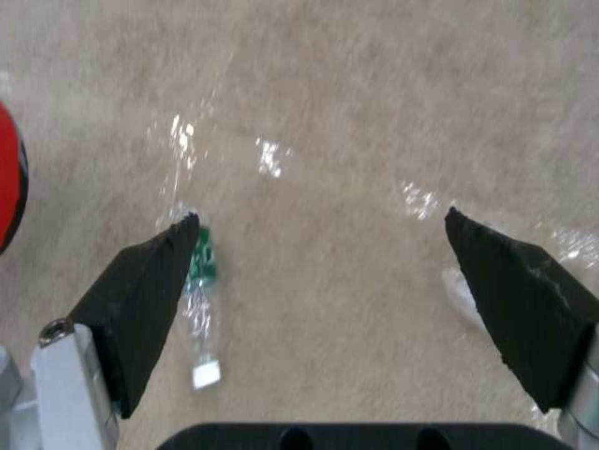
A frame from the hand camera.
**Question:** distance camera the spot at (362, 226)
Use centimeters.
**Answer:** 43.6 cm

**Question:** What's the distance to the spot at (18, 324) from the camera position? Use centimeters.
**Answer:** 40.8 cm

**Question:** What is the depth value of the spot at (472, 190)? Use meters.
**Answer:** 0.448 m

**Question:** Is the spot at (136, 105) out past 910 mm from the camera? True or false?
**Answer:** False

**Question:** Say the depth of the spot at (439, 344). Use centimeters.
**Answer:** 38.6 cm

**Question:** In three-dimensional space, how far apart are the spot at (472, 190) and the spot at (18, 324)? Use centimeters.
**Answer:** 65.1 cm

